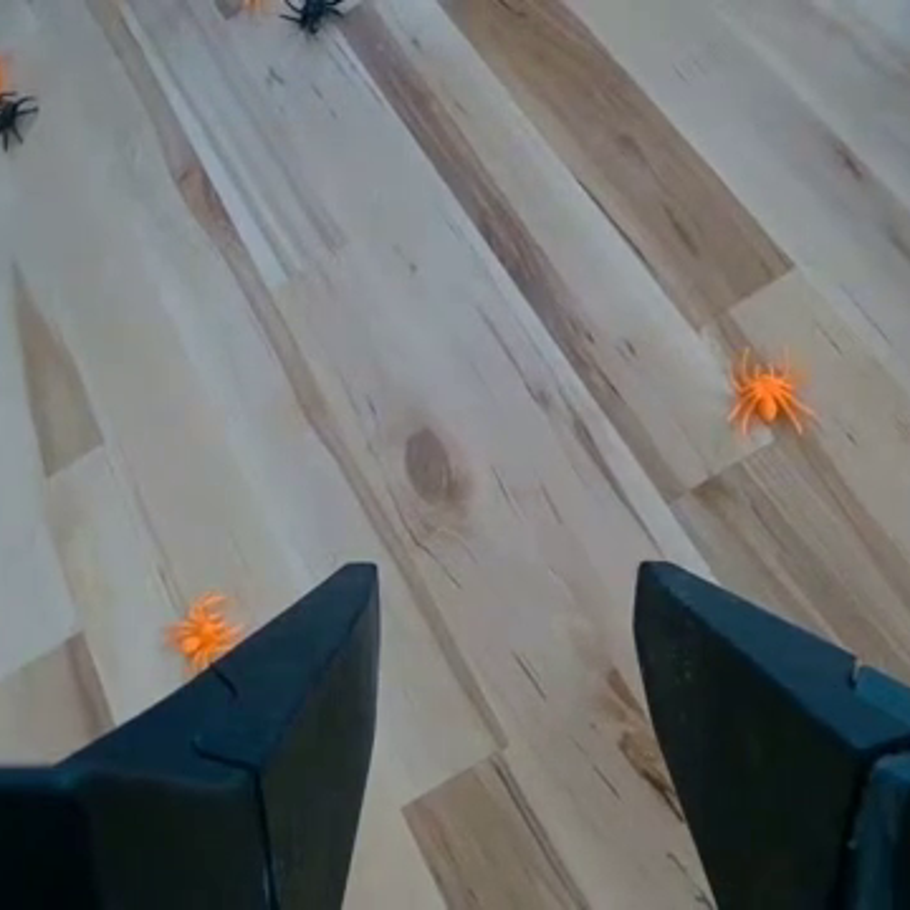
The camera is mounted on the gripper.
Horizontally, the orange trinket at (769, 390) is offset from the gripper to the right.
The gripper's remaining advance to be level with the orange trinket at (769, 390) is 7.2 in.
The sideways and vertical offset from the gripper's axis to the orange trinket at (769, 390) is 4.1 in right and 1.0 in down.
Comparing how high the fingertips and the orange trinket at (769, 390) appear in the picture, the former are lower.
